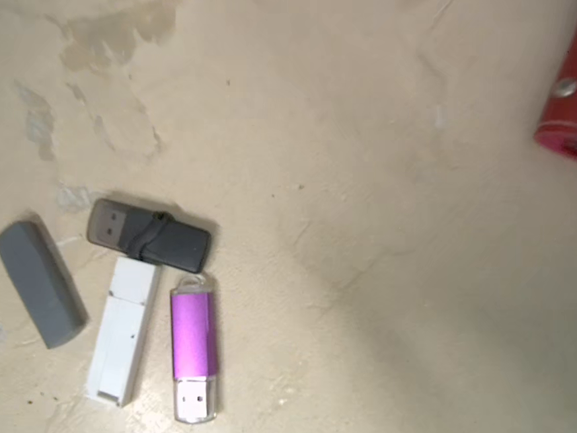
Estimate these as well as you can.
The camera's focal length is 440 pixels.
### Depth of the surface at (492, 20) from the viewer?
The surface at (492, 20) sits about 18.8 cm away.

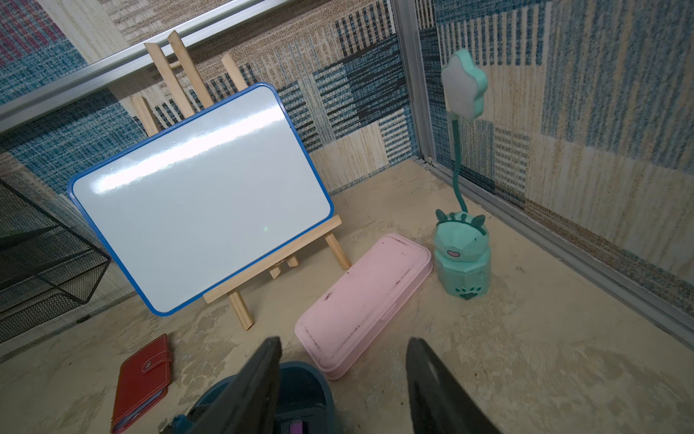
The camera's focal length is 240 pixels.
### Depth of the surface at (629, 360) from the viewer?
The surface at (629, 360) sits about 21.7 cm away.

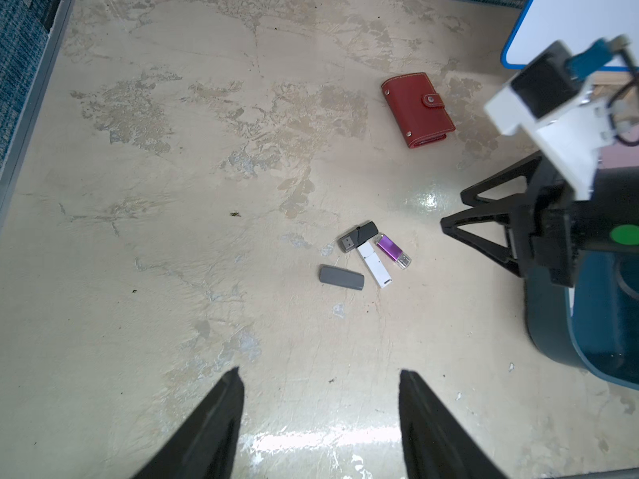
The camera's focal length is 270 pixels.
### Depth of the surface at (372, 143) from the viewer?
The surface at (372, 143) sits about 38.6 cm away.

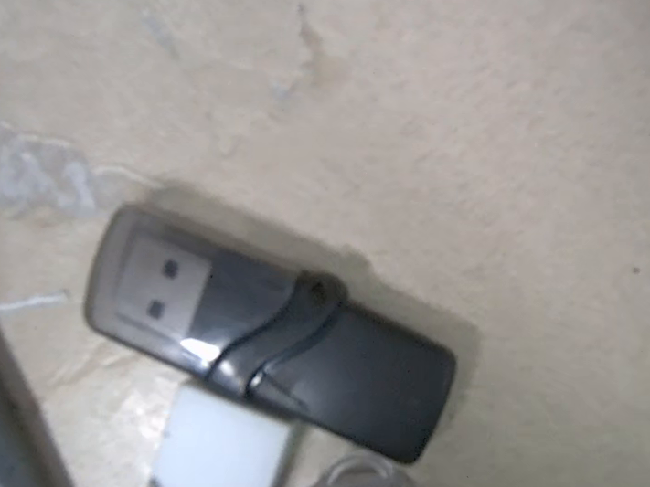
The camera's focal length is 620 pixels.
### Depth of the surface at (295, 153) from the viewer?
The surface at (295, 153) sits about 9.9 cm away.

